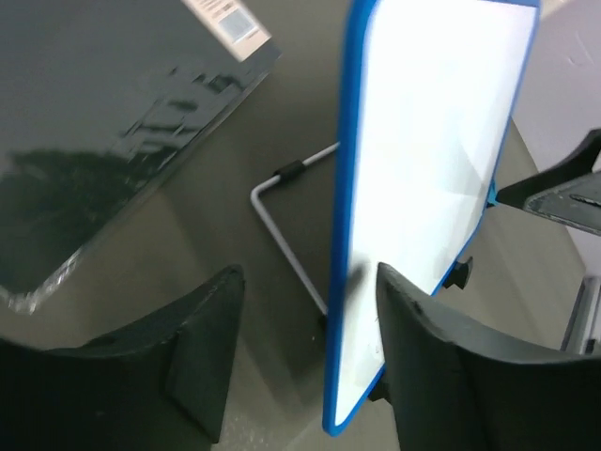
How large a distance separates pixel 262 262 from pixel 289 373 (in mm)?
70

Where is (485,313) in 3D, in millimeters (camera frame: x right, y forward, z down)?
(196, 395, 94)

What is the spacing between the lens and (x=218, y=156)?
23.7 cm

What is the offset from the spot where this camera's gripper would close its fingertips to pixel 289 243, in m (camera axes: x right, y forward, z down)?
(-0.012, 0.104, -0.007)

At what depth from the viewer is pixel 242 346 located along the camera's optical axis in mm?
209

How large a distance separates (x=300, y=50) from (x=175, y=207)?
20.4 centimetres

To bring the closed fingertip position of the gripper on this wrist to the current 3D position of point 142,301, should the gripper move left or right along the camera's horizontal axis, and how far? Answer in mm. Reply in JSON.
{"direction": "left", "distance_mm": 82}

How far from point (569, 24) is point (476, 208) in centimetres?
51.3

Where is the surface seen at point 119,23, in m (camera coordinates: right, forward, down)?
(-0.108, 0.211, -0.118)

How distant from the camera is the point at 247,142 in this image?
257 mm

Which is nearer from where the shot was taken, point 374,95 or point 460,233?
point 374,95

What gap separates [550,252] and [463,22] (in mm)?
563

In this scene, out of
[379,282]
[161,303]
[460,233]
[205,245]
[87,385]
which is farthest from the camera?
[460,233]

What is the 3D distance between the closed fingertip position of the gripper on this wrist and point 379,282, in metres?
0.030

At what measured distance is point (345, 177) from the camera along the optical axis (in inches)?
4.60

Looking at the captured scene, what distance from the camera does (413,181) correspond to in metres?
0.169

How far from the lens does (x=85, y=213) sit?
0.174 metres

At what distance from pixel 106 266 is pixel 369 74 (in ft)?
0.489

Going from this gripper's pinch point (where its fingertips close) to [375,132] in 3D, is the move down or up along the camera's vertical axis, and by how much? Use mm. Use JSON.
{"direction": "up", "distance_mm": 50}

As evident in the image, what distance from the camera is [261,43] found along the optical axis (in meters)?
0.273

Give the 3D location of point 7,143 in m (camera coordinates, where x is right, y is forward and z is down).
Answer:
(-0.132, 0.160, -0.037)

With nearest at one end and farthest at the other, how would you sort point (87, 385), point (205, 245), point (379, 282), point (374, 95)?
point (87, 385)
point (374, 95)
point (379, 282)
point (205, 245)

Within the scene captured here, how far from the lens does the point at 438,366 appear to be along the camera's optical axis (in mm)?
74

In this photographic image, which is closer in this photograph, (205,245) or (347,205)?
(347,205)

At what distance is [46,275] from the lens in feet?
0.519

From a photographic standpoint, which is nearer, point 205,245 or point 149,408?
point 149,408

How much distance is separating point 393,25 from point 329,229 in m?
0.185
